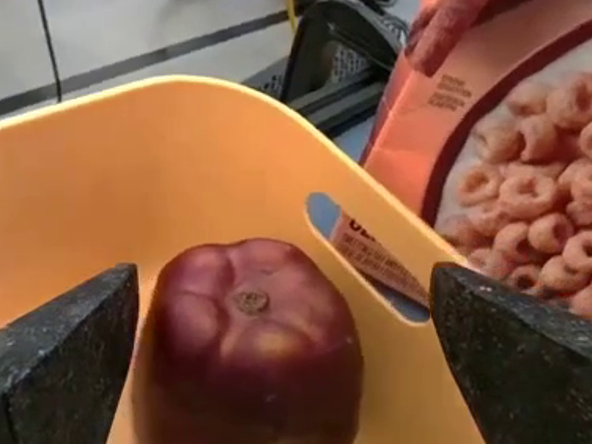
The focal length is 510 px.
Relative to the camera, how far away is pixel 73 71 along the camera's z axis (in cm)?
154.3

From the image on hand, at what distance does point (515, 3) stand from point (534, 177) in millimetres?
52

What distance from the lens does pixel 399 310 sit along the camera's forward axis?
0.140m

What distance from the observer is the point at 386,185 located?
0.171 m

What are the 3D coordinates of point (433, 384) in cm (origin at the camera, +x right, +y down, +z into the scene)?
(3.4, 4.1, 13.3)

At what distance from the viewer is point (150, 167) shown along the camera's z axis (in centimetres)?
15.2

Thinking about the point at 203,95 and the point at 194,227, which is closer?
the point at 203,95

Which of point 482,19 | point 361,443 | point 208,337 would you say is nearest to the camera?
point 208,337

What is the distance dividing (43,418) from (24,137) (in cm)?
8.1

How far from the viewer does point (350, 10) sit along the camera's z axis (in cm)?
29.2

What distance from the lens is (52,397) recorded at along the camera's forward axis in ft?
0.216

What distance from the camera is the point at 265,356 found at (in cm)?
10.1

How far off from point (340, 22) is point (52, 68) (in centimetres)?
153.3

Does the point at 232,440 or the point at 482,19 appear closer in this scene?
the point at 232,440

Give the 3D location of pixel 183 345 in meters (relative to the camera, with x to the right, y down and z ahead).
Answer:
(-0.023, 0.025, 0.102)

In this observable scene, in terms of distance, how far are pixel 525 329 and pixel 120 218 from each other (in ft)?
0.387

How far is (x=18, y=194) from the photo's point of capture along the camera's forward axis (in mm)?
127

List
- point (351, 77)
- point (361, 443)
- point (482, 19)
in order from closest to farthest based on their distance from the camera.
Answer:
point (482, 19) → point (361, 443) → point (351, 77)

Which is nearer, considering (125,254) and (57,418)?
(57,418)

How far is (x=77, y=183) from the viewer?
5.45 inches

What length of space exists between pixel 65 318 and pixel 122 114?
0.076m

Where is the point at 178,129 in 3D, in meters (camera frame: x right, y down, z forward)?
(-0.035, -0.027, 0.148)

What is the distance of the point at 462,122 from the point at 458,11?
3.2cm
